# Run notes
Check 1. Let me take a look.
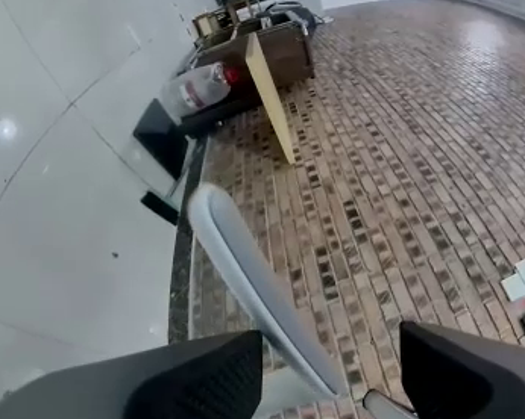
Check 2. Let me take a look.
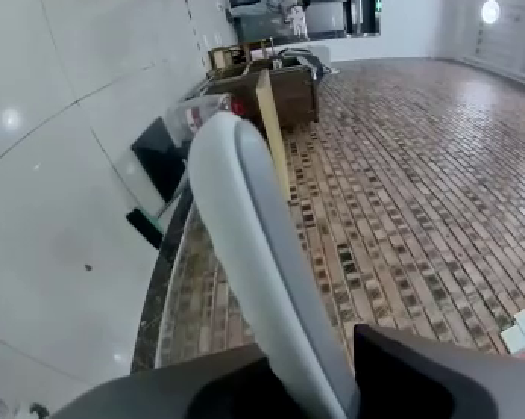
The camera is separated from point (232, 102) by 156.5 cm.
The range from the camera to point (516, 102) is 166.1 cm.
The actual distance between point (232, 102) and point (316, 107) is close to 63.6 cm.
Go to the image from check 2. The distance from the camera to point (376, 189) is 113.0 cm.
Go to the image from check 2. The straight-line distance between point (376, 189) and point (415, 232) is 35.2 cm.
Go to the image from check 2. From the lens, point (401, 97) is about 215.8 cm away.
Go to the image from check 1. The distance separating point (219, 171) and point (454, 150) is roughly 137.5 cm.
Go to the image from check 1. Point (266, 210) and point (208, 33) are 252.8 cm apart.
